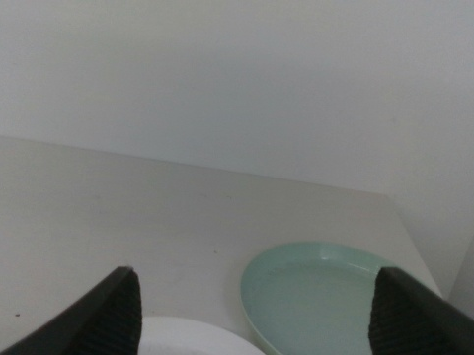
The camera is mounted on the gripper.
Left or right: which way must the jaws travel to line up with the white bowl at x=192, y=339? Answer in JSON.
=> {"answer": "left"}
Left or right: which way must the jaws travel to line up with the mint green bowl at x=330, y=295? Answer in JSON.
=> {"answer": "right"}
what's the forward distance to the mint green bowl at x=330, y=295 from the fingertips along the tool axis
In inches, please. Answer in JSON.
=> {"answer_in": 10.1}
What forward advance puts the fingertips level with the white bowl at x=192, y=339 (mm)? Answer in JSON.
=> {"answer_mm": 165}
